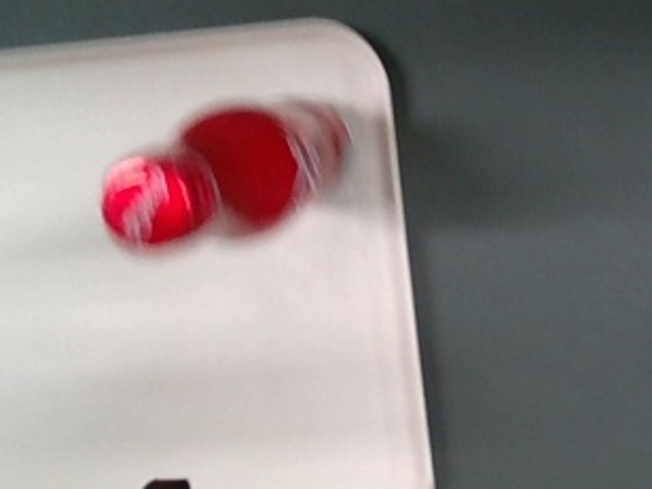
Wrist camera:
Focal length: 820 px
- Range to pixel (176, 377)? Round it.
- It's roughly 45cm from the lens.
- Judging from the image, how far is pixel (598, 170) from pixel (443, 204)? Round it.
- They're about 8cm apart.
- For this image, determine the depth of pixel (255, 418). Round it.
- About 44cm from the camera.
